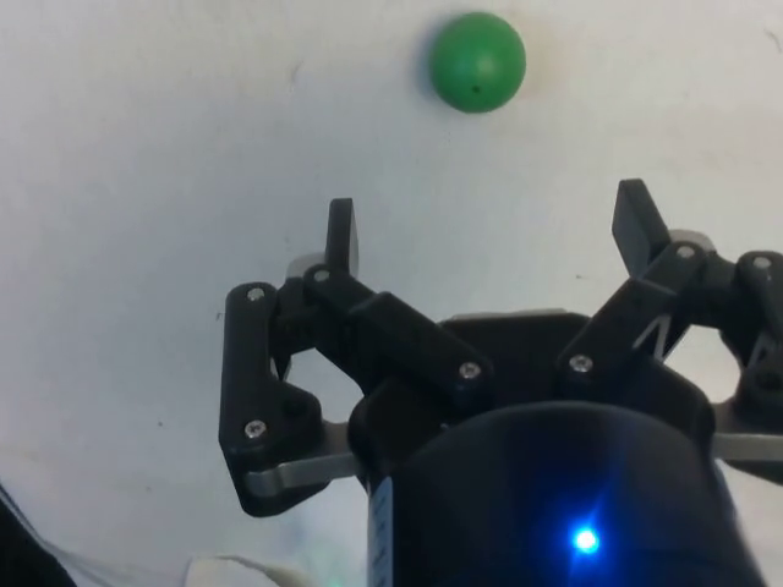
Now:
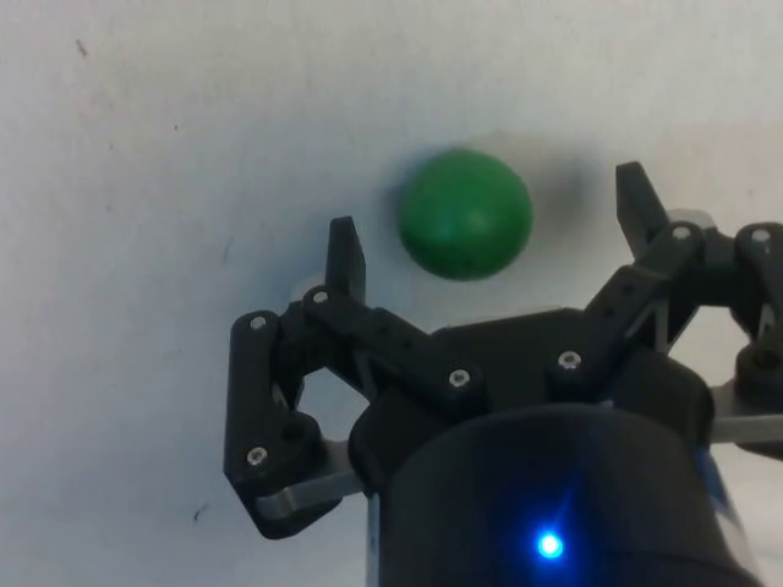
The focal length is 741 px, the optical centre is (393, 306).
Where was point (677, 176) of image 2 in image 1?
[633, 71]
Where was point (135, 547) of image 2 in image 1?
[161, 341]
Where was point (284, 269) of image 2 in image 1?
[333, 98]
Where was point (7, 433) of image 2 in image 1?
[88, 208]
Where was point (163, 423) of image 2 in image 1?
[211, 223]
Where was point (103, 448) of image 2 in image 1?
[159, 237]
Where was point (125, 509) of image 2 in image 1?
[162, 301]
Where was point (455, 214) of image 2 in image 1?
[470, 53]
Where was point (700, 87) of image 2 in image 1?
[657, 0]
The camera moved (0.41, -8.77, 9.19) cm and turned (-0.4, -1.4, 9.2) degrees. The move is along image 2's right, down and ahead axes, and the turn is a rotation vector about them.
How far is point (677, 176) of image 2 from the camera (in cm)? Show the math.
Match in image 1: (633, 71)
Lens distortion: small
With the camera's turn undone = (633, 71) rotated by (0.4, 1.4, -9.2) degrees = (612, 26)
Disparity in y = 26 - 176 = -150 px
Pixels from centre = 26 - 306 = -280 px
Depth = (focal length × move down - pixels from centre × move ahead) / disparity = (741 × (-8.77) - (-280) × 9.19) / (-150) = (-6498.57 - (-2573.2)) / (-150) = -3925.37 / (-150) = 26.2 cm
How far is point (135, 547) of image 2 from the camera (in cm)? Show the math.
Match in image 1: (161, 341)
Lens distortion: small
With the camera's turn undone = (161, 341) rotated by (0.4, 1.4, -9.2) degrees = (189, 371)
Disparity in y = 371 - 547 = -176 px
Pixels from centre = 371 - 306 = 65 px
Depth = (focal length × move down - pixels from centre × move ahead) / disparity = (741 × (-8.77) - 65 × 9.19) / (-176) = (-6498.57 - 597.35) / (-176) = -7095.92 / (-176) = 40.3 cm
